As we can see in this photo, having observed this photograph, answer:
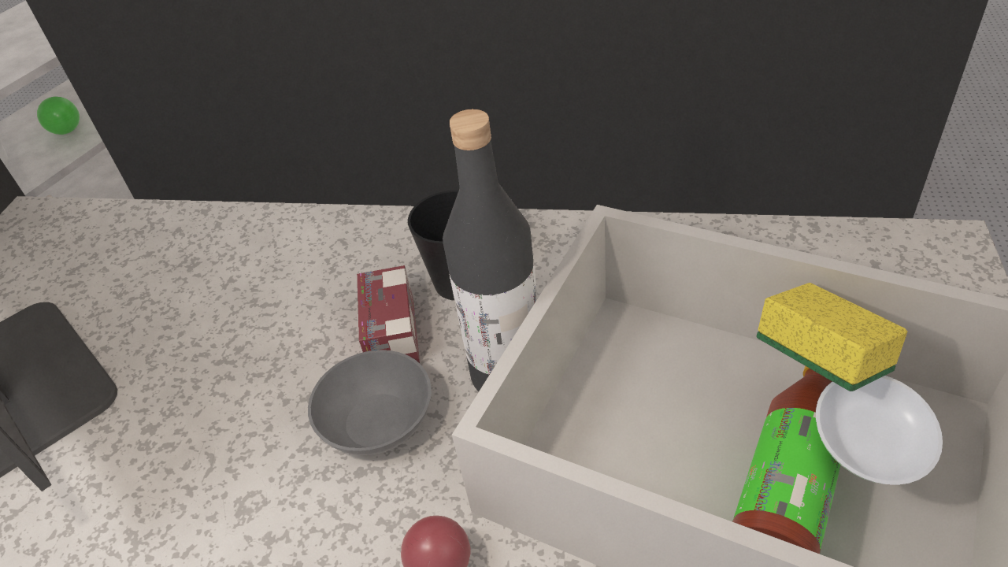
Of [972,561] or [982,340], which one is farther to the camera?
[982,340]

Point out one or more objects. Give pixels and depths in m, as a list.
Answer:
- sponge (831,335): 0.624 m

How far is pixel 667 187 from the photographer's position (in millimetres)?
1200

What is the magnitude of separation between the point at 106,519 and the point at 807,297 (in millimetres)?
665

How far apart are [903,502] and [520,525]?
1.055 ft

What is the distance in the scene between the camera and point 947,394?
72.8 centimetres

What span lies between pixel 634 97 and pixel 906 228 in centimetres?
39.8

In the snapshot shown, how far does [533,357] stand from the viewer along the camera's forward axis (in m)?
0.694

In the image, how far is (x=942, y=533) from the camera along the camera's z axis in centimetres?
63.5

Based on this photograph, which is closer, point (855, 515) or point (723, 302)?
point (855, 515)

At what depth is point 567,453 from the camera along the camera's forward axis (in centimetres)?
72.3

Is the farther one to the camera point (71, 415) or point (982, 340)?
point (71, 415)

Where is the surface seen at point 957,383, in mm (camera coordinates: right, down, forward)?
(415, 91, 716)

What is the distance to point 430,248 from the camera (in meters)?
0.817

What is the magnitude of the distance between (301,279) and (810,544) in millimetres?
620

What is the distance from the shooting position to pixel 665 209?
1.230 meters

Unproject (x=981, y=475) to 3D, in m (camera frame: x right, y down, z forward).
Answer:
(0.405, 0.163, 0.664)

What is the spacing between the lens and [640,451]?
71.7 cm
